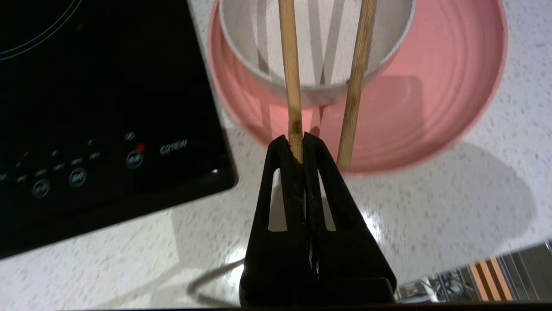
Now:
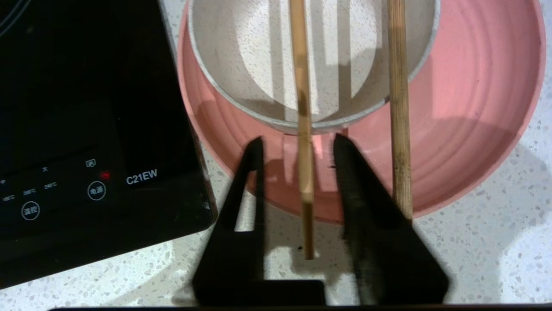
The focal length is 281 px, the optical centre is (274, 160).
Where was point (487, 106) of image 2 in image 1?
[464, 83]
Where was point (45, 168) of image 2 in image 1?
[90, 141]
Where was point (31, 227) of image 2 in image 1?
[77, 191]
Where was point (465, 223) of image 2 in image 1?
[450, 182]
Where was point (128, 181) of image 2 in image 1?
[161, 151]
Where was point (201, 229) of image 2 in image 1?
[224, 190]
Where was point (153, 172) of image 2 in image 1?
[184, 141]
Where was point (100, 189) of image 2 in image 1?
[137, 158]
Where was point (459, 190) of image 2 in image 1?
[441, 147]
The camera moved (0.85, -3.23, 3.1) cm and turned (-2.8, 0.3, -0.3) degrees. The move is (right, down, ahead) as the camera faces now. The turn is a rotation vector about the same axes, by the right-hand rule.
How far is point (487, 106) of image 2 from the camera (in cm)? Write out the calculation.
In image 1: (464, 83)
Lens distortion: small
Corrected for the turn = (464, 83) rotated by (2.8, -0.3, 0.3) degrees = (465, 69)
Disparity in y = 69 - 106 = -37 px
Pixels from centre = 69 - 160 = -91 px
Depth = (focal length × move down - pixels from centre × move ahead) / disparity = (281 × (-3.23) - (-91) × 3.1) / (-37) = (-907.63 - (-282.1)) / (-37) = -625.53 / (-37) = 16.9 cm
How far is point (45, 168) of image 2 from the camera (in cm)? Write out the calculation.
In image 1: (90, 141)
Lens distortion: small
Corrected for the turn = (90, 141) rotated by (2.8, -0.3, 0.3) degrees = (87, 126)
Disparity in x = 87 - 45 = 42 px
Pixels from centre = 87 - 274 = -187 px
Depth = (focal length × move right - pixels from centre × move ahead) / disparity = (281 × 0.85 - (-187) × 3.1) / 42 = (238.85 - (-579.7)) / 42 = 818.55 / 42 = 19.5 cm
